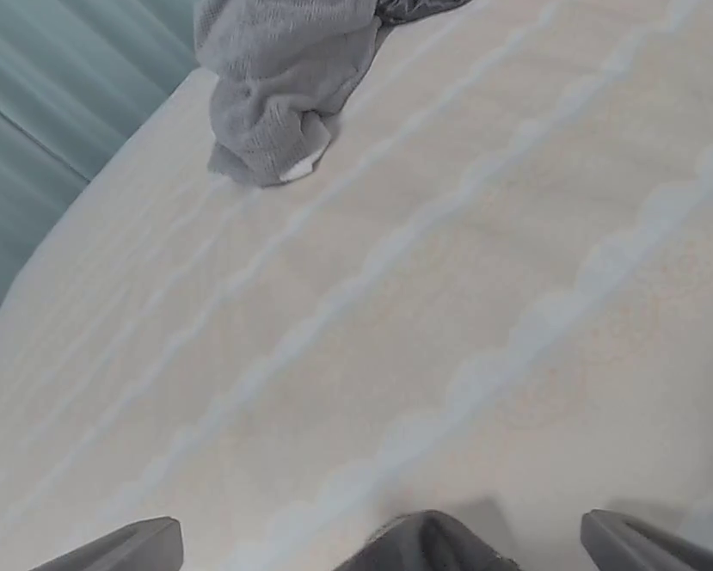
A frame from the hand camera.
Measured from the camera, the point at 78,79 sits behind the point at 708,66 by 108.8 centimeters.
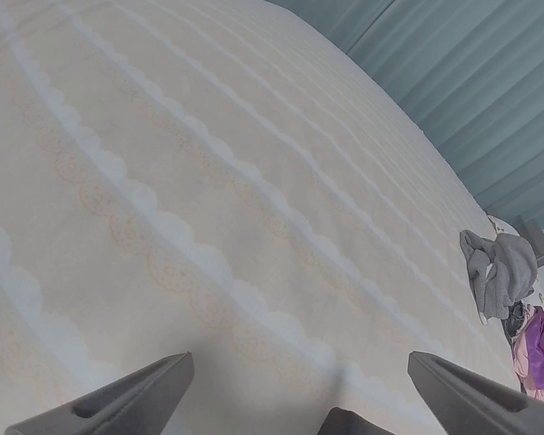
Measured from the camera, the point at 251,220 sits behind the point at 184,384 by 7.9 centimeters.
